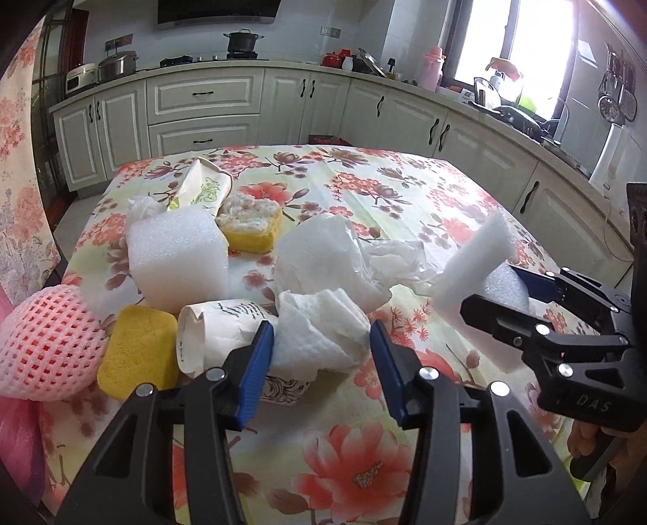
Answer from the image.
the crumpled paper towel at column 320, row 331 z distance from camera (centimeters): 12.2
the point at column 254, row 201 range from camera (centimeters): 24.0
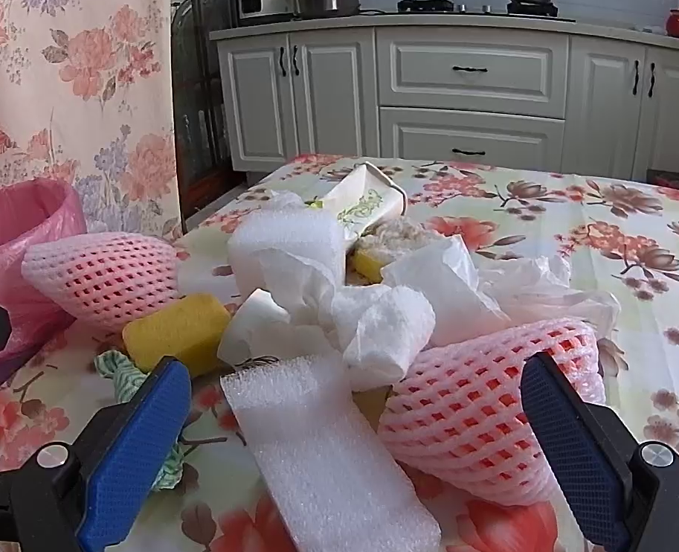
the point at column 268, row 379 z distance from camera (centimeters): 17.9
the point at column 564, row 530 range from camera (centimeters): 16.4
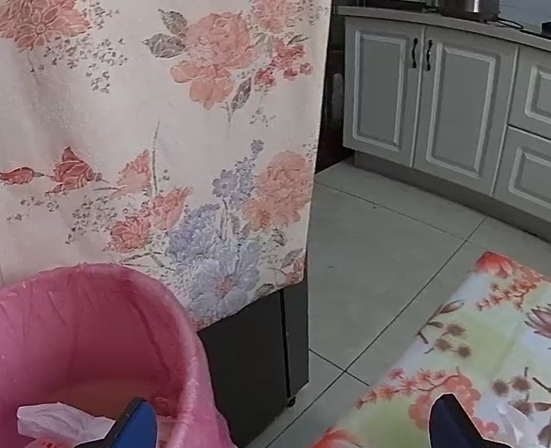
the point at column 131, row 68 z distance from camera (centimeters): 37.1
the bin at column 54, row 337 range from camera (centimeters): 32.5
